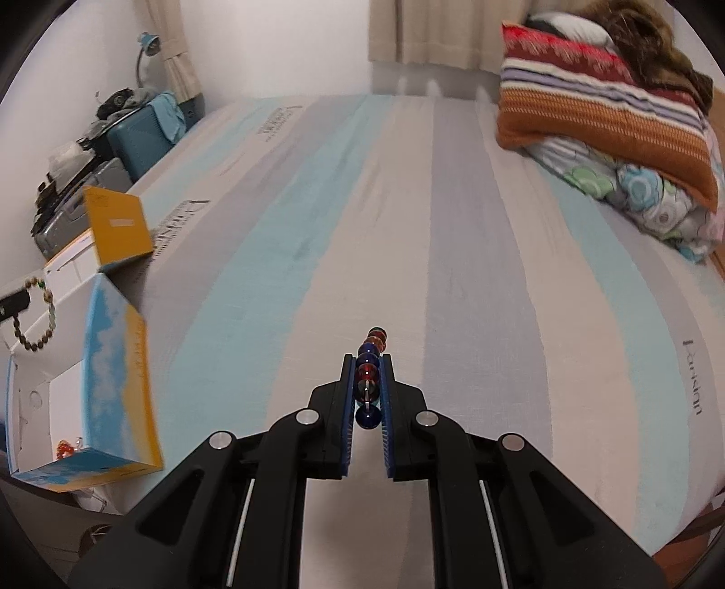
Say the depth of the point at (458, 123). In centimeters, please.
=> Its depth is about 71.3 cm.
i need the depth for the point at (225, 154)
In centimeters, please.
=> Approximately 69.1 cm.
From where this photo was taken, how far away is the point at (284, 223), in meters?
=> Maybe 0.450 m.
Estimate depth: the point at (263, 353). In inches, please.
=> Looks like 11.7 in.
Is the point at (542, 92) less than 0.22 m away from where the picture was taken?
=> No
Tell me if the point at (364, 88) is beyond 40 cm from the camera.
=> Yes
